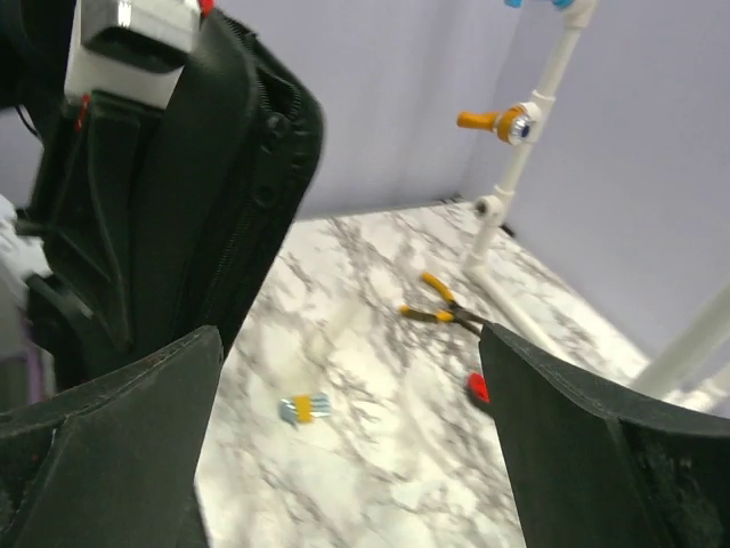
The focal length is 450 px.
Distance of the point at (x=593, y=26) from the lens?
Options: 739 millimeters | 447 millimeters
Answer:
739 millimeters
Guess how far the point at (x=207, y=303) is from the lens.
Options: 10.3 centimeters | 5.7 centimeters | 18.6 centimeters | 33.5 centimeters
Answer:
18.6 centimeters
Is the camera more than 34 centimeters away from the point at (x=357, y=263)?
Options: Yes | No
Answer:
Yes
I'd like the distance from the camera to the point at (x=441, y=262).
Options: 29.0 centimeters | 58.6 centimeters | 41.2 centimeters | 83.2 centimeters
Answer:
83.2 centimeters
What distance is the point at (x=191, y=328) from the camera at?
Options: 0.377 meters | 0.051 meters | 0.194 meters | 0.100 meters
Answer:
0.194 meters
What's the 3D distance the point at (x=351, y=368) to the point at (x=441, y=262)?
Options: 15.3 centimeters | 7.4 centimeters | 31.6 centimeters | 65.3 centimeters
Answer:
31.6 centimeters
